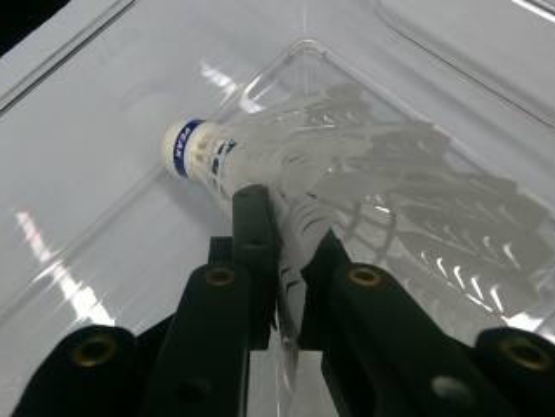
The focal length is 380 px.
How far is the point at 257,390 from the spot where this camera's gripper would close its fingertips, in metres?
0.065

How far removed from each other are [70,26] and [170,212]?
140 mm

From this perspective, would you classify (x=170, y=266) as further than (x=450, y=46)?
No

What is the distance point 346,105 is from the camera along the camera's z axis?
0.157 meters

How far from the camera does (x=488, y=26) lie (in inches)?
7.38

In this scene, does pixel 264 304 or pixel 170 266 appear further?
pixel 170 266

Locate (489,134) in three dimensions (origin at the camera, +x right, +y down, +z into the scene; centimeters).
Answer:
(9.0, -3.1, 17.0)

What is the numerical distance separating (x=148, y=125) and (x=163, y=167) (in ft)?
0.087

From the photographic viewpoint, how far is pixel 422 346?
58mm

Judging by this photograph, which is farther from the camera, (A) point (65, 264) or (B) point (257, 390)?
(A) point (65, 264)

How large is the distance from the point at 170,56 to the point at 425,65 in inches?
5.03

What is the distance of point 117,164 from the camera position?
178mm

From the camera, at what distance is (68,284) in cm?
16.0

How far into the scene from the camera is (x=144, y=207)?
16.9 centimetres

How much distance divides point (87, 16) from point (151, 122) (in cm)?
9.1

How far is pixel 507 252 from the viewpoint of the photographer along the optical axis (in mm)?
140

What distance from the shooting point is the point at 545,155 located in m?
0.165

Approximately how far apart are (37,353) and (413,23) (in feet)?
0.760

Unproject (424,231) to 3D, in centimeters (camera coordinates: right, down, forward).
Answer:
(5.3, 0.9, 14.2)

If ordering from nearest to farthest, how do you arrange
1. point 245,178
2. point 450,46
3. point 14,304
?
point 245,178, point 14,304, point 450,46

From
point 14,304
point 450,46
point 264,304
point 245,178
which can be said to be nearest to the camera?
point 264,304

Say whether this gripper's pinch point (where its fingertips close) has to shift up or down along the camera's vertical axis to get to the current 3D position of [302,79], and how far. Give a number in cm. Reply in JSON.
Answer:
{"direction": "up", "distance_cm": 7.1}

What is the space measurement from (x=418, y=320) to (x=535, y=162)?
0.135m

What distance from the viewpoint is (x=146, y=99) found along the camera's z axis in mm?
189

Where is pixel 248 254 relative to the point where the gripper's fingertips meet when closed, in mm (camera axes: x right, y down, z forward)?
(-4, 1, -31)

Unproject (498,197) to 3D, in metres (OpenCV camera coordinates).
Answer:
(0.083, -0.004, 0.150)

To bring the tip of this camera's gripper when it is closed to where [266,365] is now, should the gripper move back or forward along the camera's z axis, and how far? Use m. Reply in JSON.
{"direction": "forward", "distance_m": 0.028}
